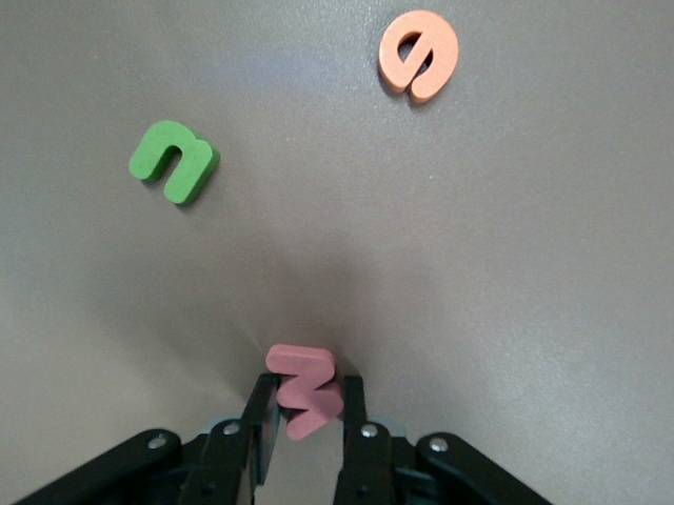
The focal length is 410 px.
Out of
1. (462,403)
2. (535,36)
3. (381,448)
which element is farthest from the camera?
(462,403)

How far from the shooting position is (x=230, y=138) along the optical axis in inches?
5.66

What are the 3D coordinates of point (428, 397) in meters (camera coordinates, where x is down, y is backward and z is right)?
(0.055, -0.157, 0.034)

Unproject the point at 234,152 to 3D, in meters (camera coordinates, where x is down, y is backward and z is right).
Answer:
(-0.036, -0.144, -0.037)

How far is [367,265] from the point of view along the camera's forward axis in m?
0.150

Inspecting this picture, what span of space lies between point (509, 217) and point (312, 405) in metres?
0.099

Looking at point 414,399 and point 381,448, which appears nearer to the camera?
point 381,448

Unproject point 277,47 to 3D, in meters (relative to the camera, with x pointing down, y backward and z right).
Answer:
(-0.071, -0.139, -0.021)

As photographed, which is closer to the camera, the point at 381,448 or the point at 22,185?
the point at 381,448

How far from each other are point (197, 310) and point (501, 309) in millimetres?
114

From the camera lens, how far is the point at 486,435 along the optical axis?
0.522 ft

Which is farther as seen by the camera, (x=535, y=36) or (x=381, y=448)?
(x=535, y=36)

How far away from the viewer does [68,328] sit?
157 mm

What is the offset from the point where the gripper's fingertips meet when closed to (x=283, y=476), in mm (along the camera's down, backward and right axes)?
(30, -1, -12)

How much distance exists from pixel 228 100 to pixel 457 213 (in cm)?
9.0

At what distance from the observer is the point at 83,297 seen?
154 millimetres

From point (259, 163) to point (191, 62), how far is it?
41mm

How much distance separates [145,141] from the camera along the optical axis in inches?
5.42

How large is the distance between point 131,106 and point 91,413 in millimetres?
121

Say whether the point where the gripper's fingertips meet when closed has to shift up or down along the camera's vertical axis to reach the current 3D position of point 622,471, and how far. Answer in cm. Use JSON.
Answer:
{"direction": "down", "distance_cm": 2.7}

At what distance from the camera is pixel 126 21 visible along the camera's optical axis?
0.138 meters

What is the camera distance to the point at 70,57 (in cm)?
14.1

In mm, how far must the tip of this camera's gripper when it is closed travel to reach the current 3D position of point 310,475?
30

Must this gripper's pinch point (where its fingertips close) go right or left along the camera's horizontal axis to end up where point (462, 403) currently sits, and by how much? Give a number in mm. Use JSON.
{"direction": "right", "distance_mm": 59}

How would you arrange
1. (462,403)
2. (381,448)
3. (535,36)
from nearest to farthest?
(381,448) < (535,36) < (462,403)

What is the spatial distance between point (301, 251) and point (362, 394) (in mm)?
55

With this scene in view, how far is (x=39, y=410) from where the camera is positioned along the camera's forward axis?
0.162 m
